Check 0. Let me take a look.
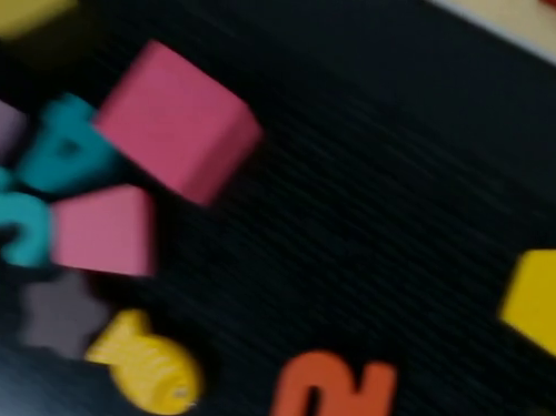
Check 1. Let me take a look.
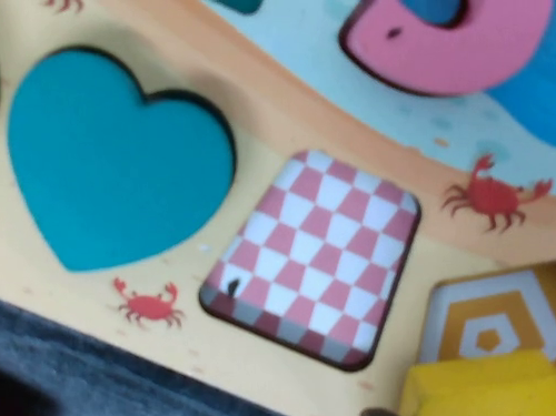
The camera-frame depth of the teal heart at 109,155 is 10 cm.
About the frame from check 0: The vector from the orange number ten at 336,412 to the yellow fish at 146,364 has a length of 8 cm.
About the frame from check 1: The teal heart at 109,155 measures 3 cm across.
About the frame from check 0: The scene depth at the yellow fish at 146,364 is 26 cm.
